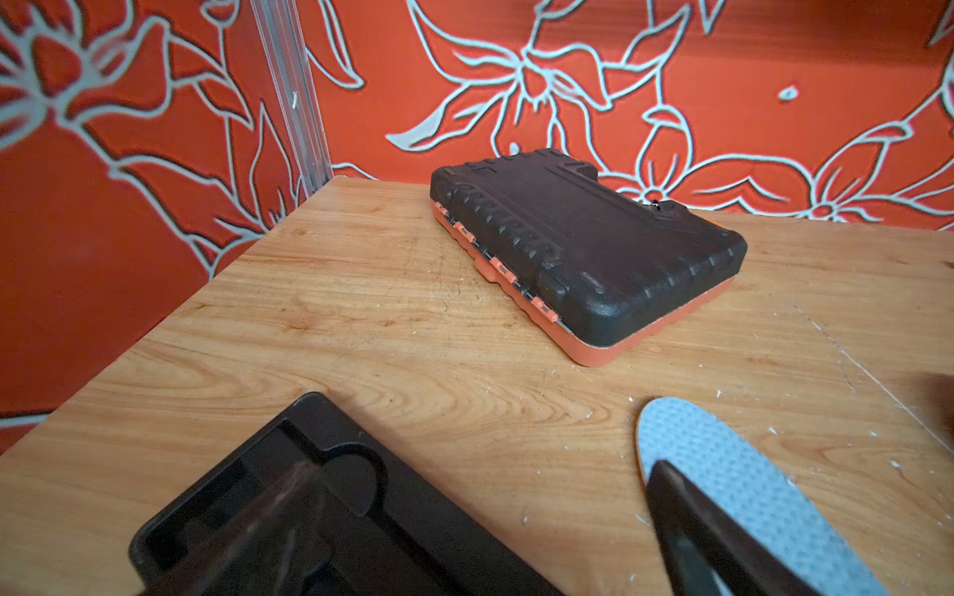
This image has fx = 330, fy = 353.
Q1. Is it a move to the right to line the TCP up with the insole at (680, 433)?
A1. yes

Q2. In the direction the gripper is pointing, how far off is the insole?
A2. The approach-axis offset between the TCP and the insole is 8.1cm.

